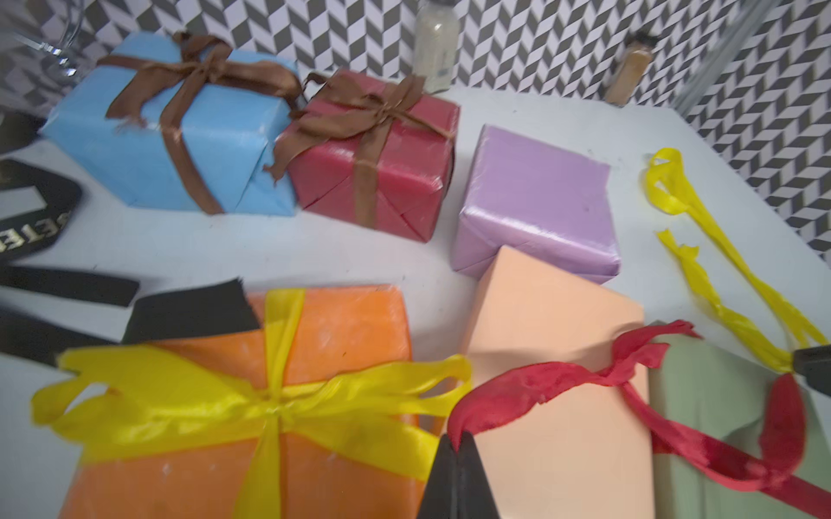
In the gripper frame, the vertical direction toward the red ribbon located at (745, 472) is down.
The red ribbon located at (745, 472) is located 21.3 cm from the end effector's fingertips.
